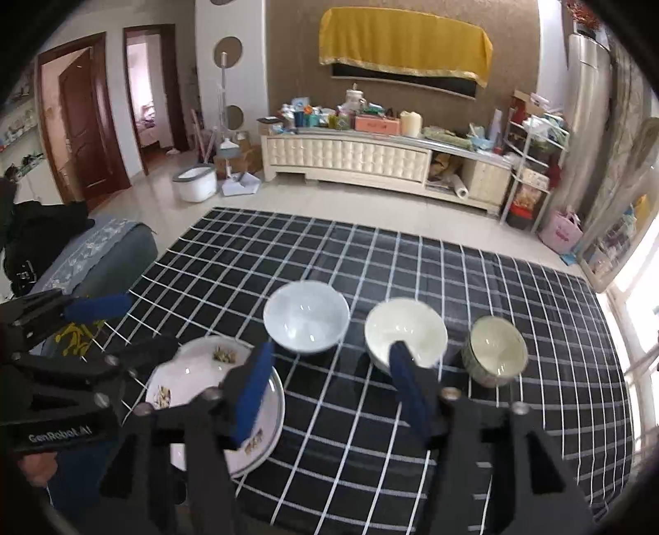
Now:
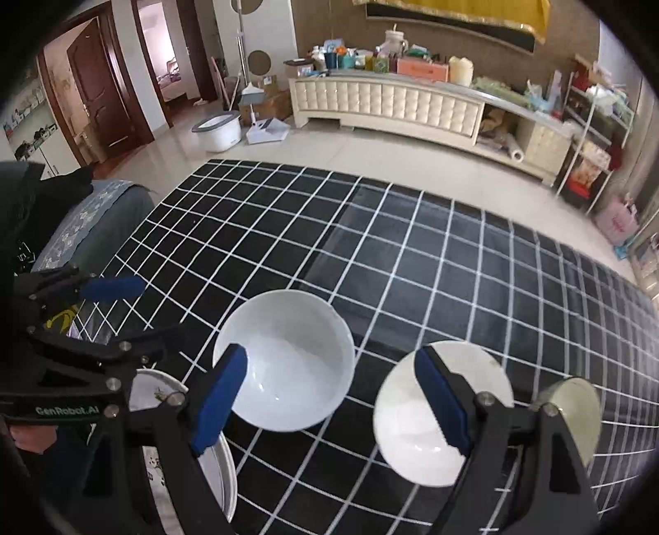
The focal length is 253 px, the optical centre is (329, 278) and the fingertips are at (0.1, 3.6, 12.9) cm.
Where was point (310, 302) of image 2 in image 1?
[319, 289]
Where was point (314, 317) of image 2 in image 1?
[324, 303]
